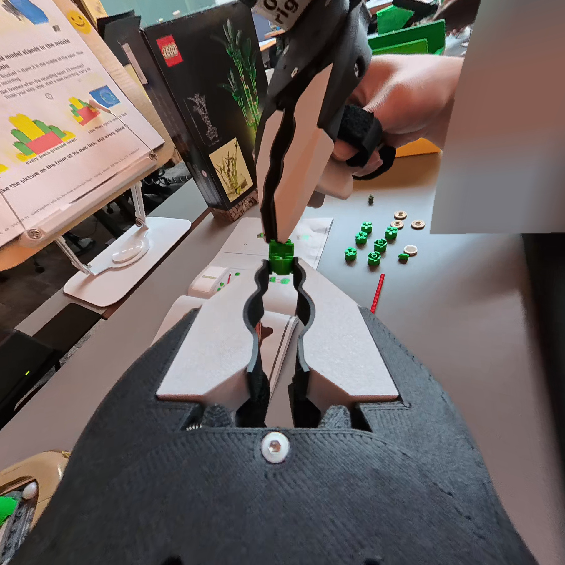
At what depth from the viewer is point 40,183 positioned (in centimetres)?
28.6

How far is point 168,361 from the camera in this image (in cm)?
7.3

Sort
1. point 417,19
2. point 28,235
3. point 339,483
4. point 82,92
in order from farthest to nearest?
point 417,19 → point 82,92 → point 28,235 → point 339,483

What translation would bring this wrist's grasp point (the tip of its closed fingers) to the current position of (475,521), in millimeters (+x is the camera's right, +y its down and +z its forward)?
(36, 58, -109)

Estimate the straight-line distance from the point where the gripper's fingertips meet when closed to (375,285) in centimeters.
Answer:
17.7

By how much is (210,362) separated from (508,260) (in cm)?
34.2

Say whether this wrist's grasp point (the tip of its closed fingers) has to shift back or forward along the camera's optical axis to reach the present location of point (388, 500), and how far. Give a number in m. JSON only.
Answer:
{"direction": "back", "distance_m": 0.110}

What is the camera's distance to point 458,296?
255mm

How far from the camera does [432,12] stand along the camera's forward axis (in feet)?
2.202

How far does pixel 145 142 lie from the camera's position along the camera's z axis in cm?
37.2

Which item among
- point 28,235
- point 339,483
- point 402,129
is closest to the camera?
point 339,483

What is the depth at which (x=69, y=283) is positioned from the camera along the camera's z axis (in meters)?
0.443

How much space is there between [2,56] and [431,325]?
1.824ft

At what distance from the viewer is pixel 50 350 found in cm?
33.4

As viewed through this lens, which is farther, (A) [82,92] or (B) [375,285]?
(A) [82,92]

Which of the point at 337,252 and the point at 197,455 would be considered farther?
the point at 337,252

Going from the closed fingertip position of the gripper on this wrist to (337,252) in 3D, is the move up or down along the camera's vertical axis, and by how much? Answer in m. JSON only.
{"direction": "up", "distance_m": 0.029}

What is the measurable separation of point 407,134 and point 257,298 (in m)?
0.204

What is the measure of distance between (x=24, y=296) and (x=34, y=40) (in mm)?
2283

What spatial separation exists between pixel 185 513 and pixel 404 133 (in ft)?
0.851

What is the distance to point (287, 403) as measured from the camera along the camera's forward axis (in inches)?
8.86

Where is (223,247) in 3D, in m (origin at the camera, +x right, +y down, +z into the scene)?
(-0.103, -0.061, 0.411)

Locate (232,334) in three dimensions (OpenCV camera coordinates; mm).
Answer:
(-18, 18, 83)

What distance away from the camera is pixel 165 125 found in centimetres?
36.3

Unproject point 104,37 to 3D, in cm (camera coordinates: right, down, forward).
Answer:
(-89.1, -122.2, 118.3)

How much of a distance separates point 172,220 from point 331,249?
0.363 metres

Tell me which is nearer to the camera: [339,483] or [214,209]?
[339,483]
